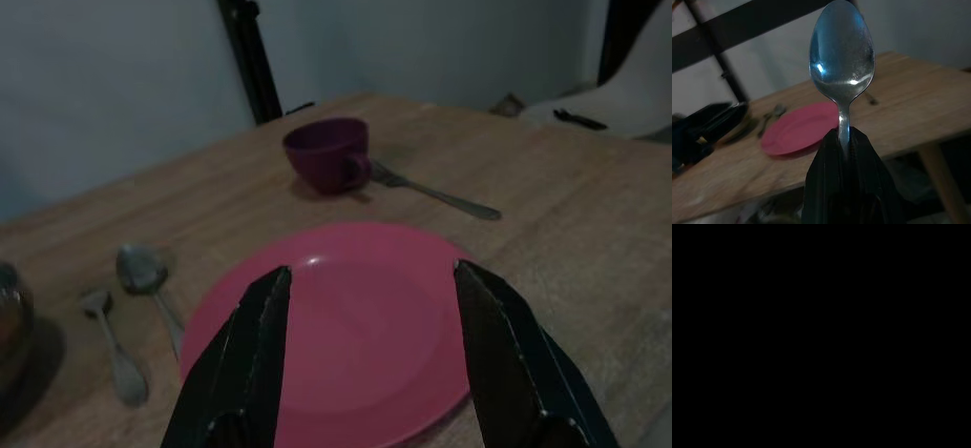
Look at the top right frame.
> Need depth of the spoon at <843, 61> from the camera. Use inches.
Roughly 4.7 inches
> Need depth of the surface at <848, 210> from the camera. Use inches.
Roughly 2.8 inches
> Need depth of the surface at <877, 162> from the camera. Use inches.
Roughly 3.0 inches
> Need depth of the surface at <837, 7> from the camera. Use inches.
Roughly 4.9 inches
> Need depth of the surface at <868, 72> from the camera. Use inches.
Roughly 4.7 inches
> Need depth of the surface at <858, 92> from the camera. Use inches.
Roughly 4.6 inches
